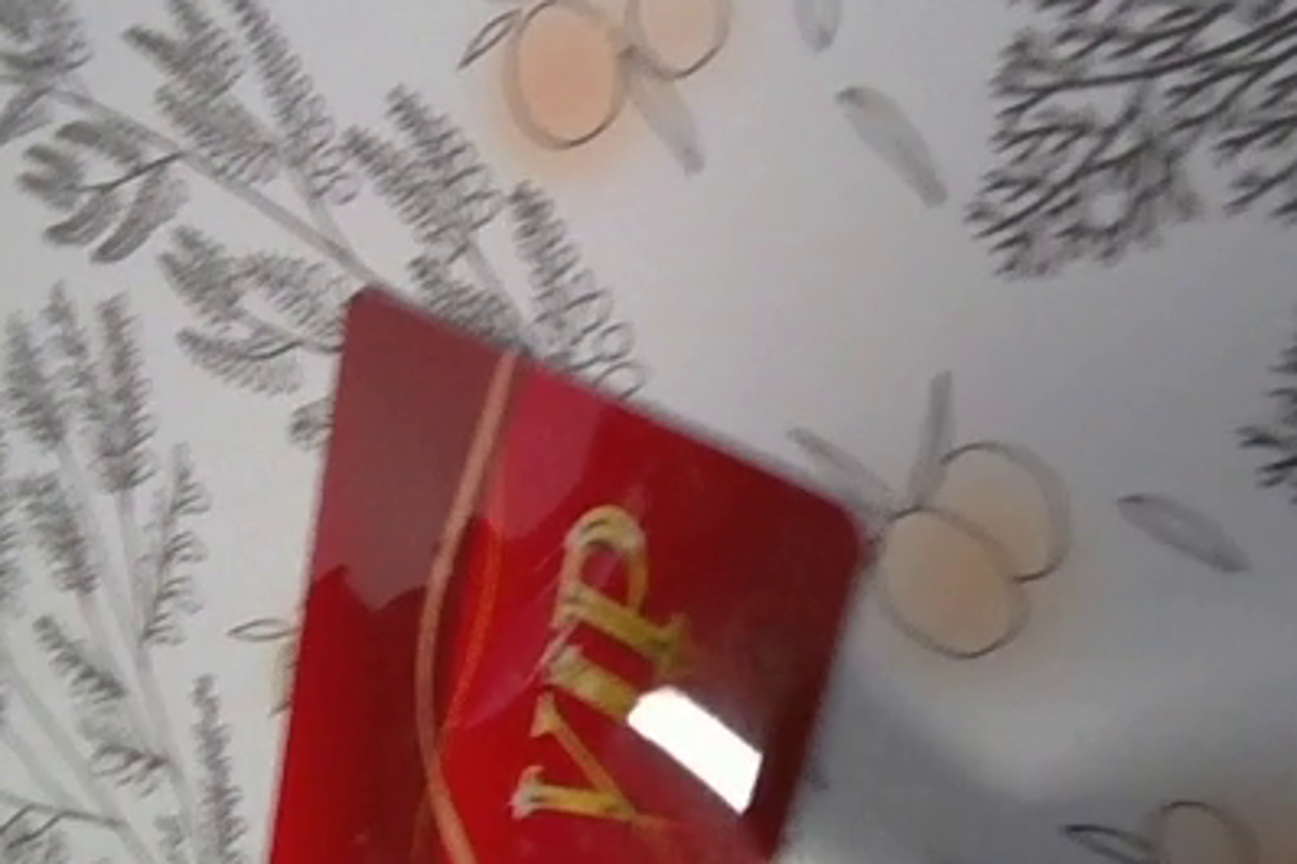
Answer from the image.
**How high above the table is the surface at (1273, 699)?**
About 0.0 cm.

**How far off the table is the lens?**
About 8.4 cm.

